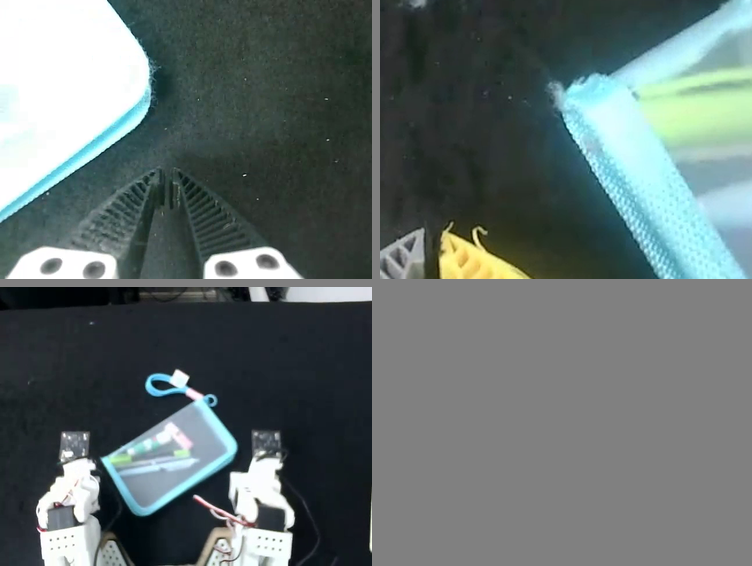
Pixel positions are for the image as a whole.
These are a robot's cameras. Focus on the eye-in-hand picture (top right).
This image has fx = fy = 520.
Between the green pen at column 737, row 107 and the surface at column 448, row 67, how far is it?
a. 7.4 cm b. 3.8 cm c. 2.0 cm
a

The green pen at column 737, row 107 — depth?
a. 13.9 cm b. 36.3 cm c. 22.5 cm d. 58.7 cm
a

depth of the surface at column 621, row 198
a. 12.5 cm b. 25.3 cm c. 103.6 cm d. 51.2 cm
a

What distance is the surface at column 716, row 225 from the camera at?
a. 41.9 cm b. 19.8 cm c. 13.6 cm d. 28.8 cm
c

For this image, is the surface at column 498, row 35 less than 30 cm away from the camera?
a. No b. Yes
b

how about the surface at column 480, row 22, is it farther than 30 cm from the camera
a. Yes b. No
b

